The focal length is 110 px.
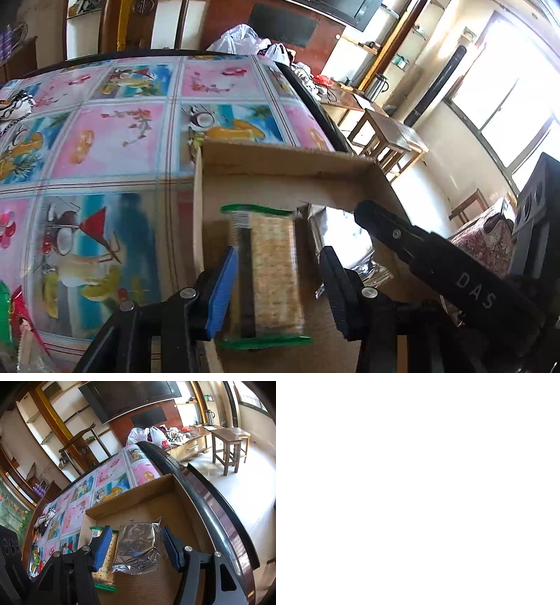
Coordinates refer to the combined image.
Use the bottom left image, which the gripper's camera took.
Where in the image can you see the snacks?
(37, 562)

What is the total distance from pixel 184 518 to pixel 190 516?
0.01 meters

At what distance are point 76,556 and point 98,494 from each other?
0.898 ft

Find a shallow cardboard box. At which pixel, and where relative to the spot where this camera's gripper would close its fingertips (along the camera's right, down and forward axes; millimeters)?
(179, 491), offset (70, -50, 35)

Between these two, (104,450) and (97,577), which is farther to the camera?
(104,450)

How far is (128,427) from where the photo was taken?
1.21 meters

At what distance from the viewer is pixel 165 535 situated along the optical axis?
94mm

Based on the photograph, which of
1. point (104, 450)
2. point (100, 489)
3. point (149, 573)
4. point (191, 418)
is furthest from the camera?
point (191, 418)

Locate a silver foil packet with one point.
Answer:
(136, 544)

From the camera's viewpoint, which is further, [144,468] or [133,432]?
[133,432]

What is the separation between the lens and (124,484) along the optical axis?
0.28m

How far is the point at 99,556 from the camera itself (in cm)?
7.2

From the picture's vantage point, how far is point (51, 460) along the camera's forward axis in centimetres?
101.6

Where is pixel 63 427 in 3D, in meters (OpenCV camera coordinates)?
(-0.952, -0.952, 0.891)

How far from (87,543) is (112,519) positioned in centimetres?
7.5

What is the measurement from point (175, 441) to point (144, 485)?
1269 millimetres

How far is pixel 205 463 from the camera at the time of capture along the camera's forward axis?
1196 mm

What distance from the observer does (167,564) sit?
12.0cm

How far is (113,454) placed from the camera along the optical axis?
144.2cm

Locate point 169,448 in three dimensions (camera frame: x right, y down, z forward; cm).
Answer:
(39.8, -61.5, 111.9)
